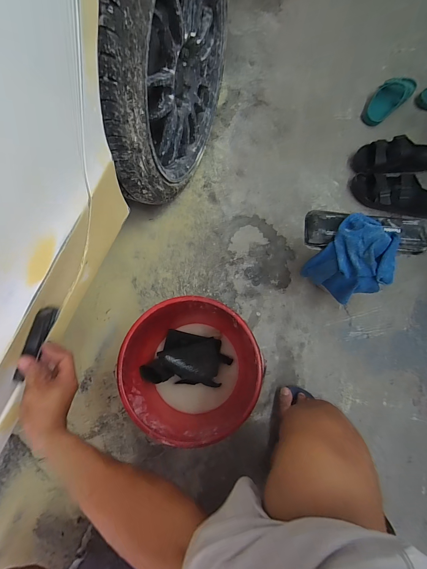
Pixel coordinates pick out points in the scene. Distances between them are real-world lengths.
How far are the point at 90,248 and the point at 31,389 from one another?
0.24 m

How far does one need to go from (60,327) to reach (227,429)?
0.35 meters

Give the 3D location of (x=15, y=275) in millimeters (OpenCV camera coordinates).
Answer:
(-258, -12, 344)

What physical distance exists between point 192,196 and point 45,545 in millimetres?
1003

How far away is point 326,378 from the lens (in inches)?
28.48

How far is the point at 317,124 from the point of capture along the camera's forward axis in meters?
1.05

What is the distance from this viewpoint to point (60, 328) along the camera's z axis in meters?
0.48

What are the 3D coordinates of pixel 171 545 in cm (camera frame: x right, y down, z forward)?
(-5.1, 31.9, 32.3)

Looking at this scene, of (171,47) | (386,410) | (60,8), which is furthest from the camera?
(386,410)

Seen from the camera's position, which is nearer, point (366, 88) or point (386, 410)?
point (386, 410)

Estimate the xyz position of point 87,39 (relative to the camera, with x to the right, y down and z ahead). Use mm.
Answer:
(-151, -295, 319)

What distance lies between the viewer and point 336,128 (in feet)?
3.34

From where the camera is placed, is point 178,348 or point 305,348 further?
point 305,348

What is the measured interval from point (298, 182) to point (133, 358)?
2.660 feet

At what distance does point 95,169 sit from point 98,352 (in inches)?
20.24

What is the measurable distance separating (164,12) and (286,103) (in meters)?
0.69

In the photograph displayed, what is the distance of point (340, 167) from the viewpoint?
957mm

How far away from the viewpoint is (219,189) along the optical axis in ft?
3.00

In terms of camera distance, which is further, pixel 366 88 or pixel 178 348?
pixel 366 88

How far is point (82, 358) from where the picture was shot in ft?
2.41

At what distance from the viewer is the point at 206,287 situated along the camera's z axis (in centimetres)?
80.1

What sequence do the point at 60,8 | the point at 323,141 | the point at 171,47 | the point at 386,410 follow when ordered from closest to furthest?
the point at 60,8
the point at 171,47
the point at 386,410
the point at 323,141

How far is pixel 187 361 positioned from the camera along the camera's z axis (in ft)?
2.10
